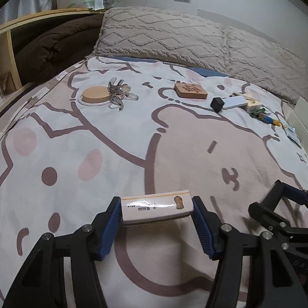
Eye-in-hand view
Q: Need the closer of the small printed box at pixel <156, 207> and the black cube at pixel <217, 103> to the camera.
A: small printed box
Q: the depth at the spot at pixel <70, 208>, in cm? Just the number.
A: 13
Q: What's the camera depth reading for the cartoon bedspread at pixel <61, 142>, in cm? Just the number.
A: 18
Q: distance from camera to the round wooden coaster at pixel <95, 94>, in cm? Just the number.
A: 26
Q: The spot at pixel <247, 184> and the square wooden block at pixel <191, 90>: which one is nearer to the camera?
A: spot at pixel <247, 184>
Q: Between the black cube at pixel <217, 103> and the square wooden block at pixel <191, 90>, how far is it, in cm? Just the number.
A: 8
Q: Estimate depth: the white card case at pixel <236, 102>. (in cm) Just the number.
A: 31
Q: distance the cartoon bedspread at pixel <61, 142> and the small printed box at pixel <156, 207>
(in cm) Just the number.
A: 17
